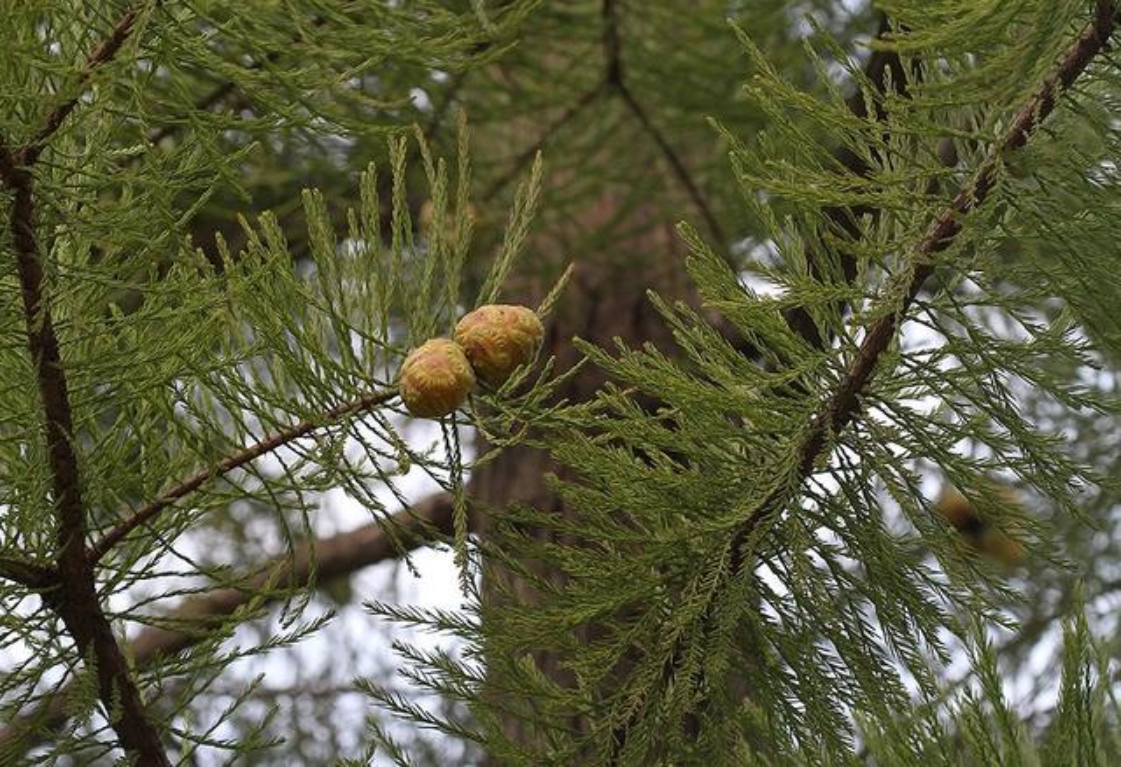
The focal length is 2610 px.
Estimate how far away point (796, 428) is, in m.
0.735
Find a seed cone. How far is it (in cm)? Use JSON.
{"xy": [500, 340], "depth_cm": 73.6}
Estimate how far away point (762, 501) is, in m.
0.738
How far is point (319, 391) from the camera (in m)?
0.747
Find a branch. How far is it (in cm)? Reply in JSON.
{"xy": [230, 466], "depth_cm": 75.5}
